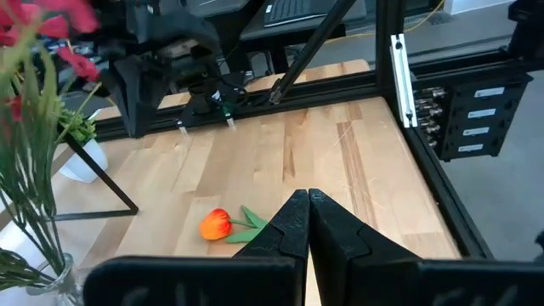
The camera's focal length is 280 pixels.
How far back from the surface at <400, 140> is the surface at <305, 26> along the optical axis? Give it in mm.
313 mm

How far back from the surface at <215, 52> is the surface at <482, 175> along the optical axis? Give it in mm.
1036 mm

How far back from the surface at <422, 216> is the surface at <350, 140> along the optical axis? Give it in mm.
127 mm

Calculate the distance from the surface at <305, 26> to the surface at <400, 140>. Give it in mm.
465 mm

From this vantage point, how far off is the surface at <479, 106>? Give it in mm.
508 mm

